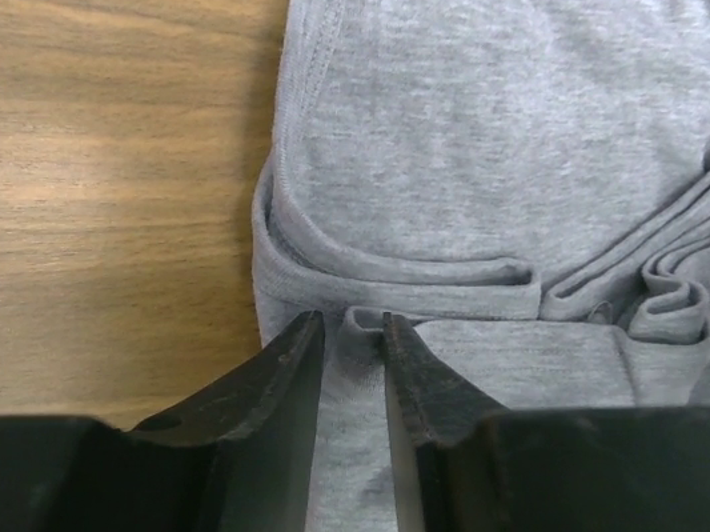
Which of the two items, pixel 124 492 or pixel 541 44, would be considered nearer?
pixel 124 492

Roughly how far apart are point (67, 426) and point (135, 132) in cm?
11.8

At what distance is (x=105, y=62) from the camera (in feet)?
0.430

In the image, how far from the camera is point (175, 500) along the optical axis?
0.155 ft

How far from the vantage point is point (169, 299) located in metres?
0.148

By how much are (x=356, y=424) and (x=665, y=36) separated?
17.3 cm

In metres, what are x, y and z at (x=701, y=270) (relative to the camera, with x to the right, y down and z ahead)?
(0.132, 0.002, 0.193)

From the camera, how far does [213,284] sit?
15.1 centimetres

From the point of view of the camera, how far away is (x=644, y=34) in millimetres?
178

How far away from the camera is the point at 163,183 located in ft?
0.463

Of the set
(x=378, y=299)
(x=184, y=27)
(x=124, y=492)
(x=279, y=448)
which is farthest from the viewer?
(x=378, y=299)

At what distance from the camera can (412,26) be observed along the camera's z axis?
0.146m

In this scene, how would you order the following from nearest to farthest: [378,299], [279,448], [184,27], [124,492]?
[124,492] → [279,448] → [184,27] → [378,299]

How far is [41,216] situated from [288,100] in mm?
69

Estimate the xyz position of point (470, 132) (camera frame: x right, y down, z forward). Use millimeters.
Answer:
(36, -42, 162)

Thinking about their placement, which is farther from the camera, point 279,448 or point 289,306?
point 289,306

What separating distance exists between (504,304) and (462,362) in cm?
2.3

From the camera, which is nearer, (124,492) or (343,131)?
(124,492)

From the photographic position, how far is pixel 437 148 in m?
0.160

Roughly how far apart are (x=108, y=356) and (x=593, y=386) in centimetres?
15.6

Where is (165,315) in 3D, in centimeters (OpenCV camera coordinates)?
(-5.3, 1.4, 14.8)

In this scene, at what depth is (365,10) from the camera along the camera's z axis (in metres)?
0.141

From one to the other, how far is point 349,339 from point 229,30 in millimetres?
91
